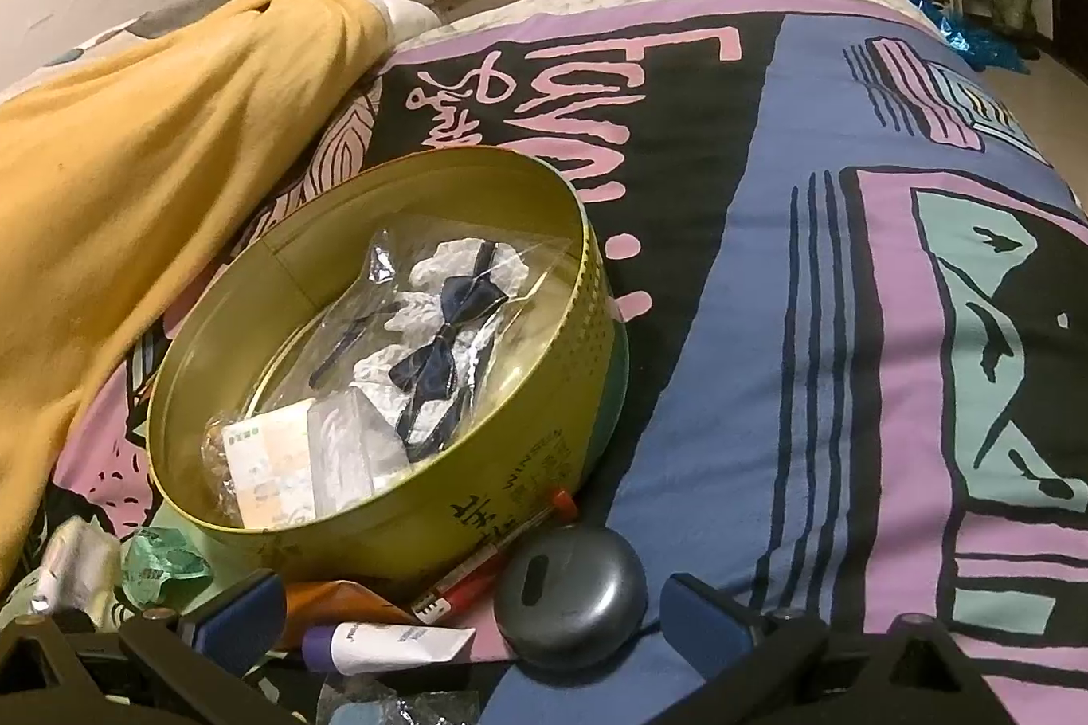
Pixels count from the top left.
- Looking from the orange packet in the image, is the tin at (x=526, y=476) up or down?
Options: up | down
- up
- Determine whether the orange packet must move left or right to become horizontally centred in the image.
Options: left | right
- right
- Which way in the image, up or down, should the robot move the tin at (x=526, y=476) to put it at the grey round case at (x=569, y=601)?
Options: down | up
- down
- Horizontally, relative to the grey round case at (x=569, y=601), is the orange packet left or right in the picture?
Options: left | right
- left
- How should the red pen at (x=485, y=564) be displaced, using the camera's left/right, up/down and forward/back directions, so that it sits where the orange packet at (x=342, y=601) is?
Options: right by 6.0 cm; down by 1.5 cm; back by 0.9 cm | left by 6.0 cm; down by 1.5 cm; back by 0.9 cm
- left by 6.0 cm; down by 1.5 cm; back by 0.9 cm
